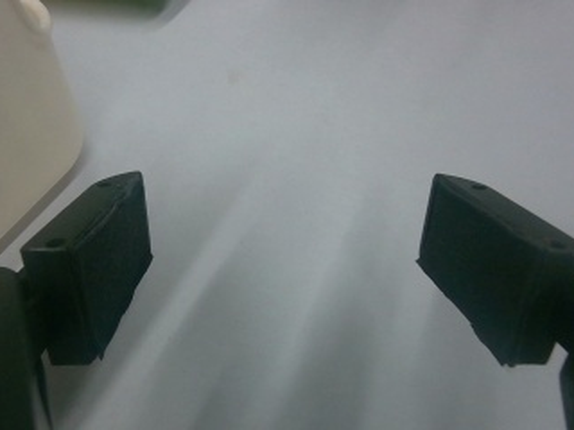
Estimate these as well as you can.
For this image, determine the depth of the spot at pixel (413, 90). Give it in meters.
0.184
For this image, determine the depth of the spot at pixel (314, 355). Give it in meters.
0.115
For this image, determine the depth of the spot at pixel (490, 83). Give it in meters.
0.192
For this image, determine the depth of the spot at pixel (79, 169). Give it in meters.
0.143
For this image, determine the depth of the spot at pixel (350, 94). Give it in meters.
0.179
